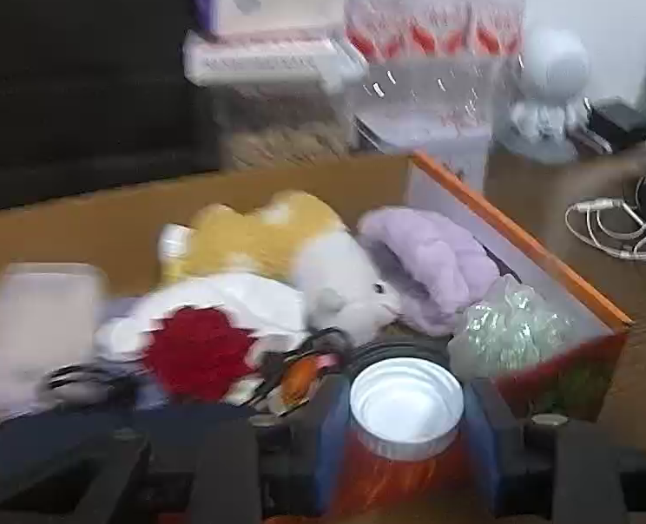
(1) Is it more than 1000 millimetres from the camera to the spot at pixel (622, 240)? Return a boolean.
Solution: false
(2) Is it more than 400 millimetres from the camera to the spot at pixel (15, 413)? Return a boolean.
Solution: false
(3) Is it more than 900 millimetres from the camera to the spot at pixel (43, 198)? Return a boolean.
Solution: false
(4) Is it more than 40 millimetres from the camera to the spot at pixel (240, 483)? Return a boolean.
Solution: true
(5) Is it more than 300 millimetres from the camera to the spot at pixel (135, 332)? Return a boolean.
Solution: true
